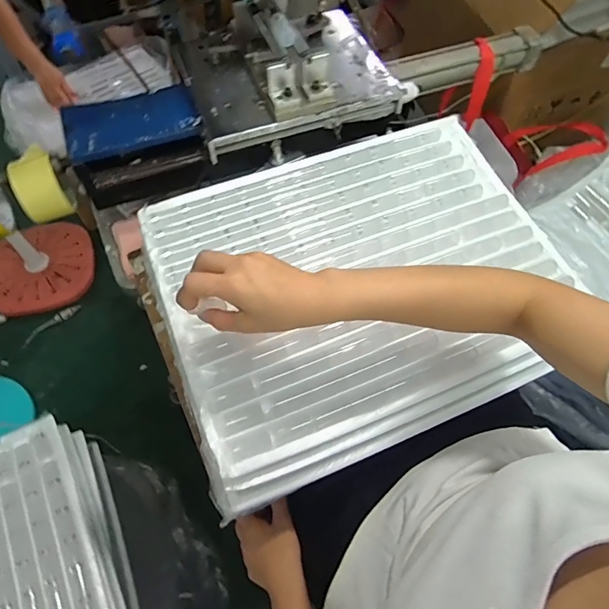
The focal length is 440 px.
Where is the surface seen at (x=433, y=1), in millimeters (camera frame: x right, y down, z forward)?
(310, -731, 1064)

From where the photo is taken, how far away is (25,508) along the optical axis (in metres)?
0.59

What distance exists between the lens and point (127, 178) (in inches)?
22.91

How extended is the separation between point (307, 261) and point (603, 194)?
2.330 feet

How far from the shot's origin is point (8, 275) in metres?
1.28

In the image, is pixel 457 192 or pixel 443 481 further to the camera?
pixel 457 192

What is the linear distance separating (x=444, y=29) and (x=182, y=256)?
37.08 inches

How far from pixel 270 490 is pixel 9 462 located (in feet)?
1.38

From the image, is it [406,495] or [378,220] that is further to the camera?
[378,220]

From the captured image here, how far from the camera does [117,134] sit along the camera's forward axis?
542mm

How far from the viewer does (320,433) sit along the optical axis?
1.452ft

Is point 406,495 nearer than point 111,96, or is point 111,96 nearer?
point 406,495

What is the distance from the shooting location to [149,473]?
3.382ft

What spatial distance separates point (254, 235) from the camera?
1.733 feet

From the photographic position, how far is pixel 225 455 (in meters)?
0.42

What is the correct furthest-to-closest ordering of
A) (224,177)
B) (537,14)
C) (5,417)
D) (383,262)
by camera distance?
(5,417) → (537,14) → (224,177) → (383,262)

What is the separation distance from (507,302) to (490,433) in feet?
0.62

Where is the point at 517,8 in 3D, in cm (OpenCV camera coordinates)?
(38.3, -53.3, 79.2)

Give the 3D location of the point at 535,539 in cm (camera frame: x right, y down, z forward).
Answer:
(11.9, 12.2, 22.8)

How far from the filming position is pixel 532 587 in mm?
216

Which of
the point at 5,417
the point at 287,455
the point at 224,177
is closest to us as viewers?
the point at 287,455

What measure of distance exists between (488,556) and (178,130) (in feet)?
1.76

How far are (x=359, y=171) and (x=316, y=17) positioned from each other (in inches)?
8.72
